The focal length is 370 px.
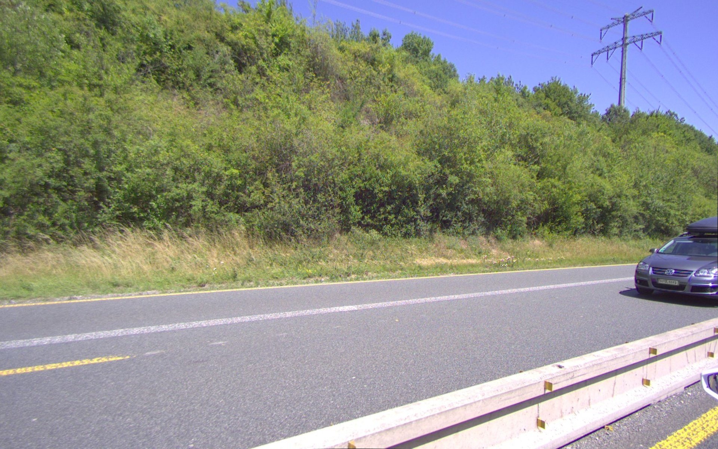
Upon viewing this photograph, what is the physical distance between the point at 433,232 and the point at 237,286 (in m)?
10.1

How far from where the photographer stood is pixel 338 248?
1317cm

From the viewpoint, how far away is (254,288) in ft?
26.2

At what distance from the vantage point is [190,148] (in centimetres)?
1167

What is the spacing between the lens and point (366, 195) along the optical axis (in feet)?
48.9

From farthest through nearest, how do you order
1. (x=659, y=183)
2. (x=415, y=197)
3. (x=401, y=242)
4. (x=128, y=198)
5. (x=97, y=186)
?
(x=659, y=183) > (x=415, y=197) > (x=401, y=242) > (x=97, y=186) > (x=128, y=198)

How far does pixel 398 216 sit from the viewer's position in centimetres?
1517

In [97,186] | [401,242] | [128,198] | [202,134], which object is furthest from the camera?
[401,242]

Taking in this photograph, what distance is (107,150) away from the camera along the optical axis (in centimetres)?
1093

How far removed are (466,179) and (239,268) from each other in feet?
40.3

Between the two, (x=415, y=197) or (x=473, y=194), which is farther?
(x=473, y=194)

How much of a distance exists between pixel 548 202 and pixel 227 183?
17.2 m

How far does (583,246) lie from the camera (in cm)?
2056

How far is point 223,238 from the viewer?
38.7 ft

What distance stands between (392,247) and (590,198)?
49.2ft

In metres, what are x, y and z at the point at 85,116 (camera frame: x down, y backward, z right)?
(-2.82, -9.73, -7.31)

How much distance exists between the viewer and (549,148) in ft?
69.3

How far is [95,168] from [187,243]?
3195mm

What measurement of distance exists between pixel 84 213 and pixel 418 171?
11.8 meters

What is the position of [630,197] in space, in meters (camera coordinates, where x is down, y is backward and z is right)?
(-1.97, -25.51, 18.61)

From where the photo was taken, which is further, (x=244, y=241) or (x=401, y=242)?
(x=401, y=242)

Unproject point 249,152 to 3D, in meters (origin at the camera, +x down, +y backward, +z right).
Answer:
(-2.47, -12.60, -3.85)

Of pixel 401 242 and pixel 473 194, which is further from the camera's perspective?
pixel 473 194
